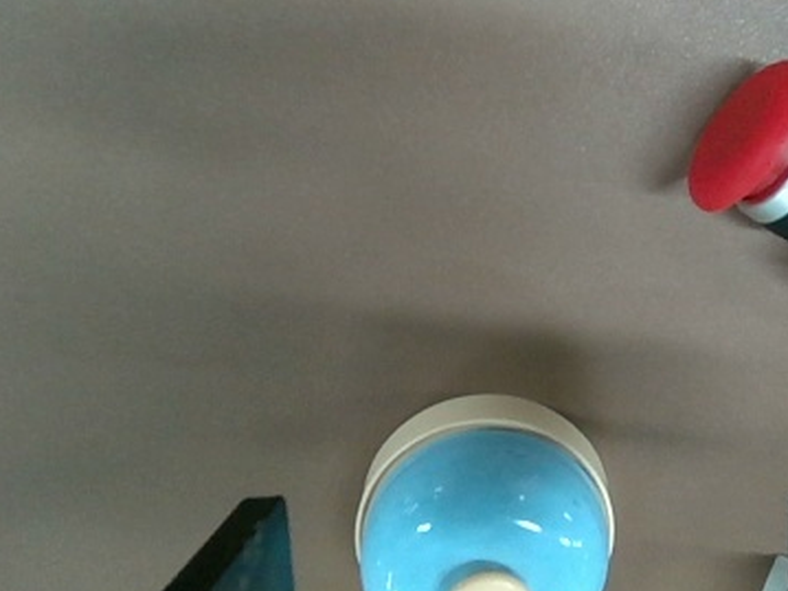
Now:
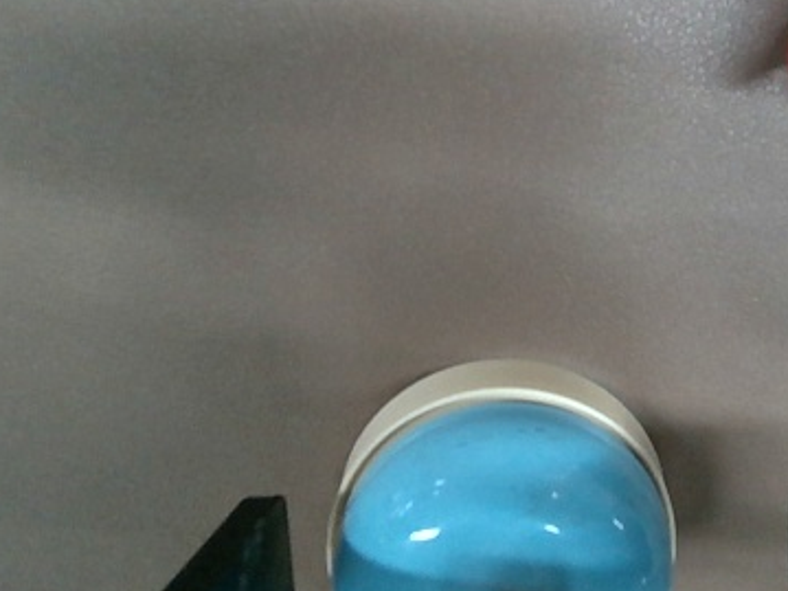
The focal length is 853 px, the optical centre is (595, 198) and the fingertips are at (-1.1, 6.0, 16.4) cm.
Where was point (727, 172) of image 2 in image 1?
[649, 254]
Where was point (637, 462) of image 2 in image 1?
[586, 475]
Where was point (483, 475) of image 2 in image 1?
[470, 484]
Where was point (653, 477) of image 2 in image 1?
[597, 486]
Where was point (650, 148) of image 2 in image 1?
[592, 236]
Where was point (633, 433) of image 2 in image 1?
[583, 450]
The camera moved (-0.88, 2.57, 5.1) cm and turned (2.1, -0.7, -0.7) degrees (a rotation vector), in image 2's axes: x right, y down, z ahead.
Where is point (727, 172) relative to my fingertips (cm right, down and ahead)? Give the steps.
In image 1: (649, 254)
Lens distortion: small
Without the rotation = (649, 254) rotated by (-2.1, 0.7, 0.7) degrees = (659, 286)
Disparity in y = 286 - 172 = 114 px
Pixels from centre = 286 - 198 = 88 px
Depth = (focal length × move down - pixels from centre × move ahead) / disparity = (853 × 2.57 - 88 × 5.1) / 114 = (2192.21 - 448.8) / 114 = 1743.41 / 114 = 15.3 cm
Right of the camera = (x - centre x) × depth / focal length = (727 - 595) × 15.3 / 853 = 2.4 cm
Down from the camera = (y - centre y) × depth / focal length = (172 - 198) × 15.3 / 853 = -0.5 cm
From the fingertips = (right, down, depth) - fingertips = (2.4, -0.5, 15.3) - (-1.1, 6.0, 16.4) = (3.5, -6.5, -1.1) cm
Between the fingers? no
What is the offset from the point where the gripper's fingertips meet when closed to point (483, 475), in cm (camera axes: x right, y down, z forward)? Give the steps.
In image 1: (470, 484)
Lens distortion: small
Without the rotation = (470, 484) rotated by (-2.1, 0.7, 0.7) degrees = (475, 517)
Disparity in y = 517 - 475 = 42 px
Pixels from centre = 517 - 198 = 319 px
Depth = (focal length × move down - pixels from centre × move ahead) / disparity = (853 × 2.57 - 319 × 5.1) / 42 = (2192.21 - 1626.9) / 42 = 565.31 / 42 = 13.5 cm
Right of the camera = (x - centre x) × depth / focal length = (483 - 595) × 13.5 / 853 = -1.8 cm
Down from the camera = (y - centre y) × depth / focal length = (475 - 198) × 13.5 / 853 = 4.4 cm
From the fingertips = (right, down, depth) - fingertips = (-1.8, 4.4, 13.5) - (-1.1, 6.0, 16.4) = (-0.7, -1.6, -2.9) cm
Between the fingers? no
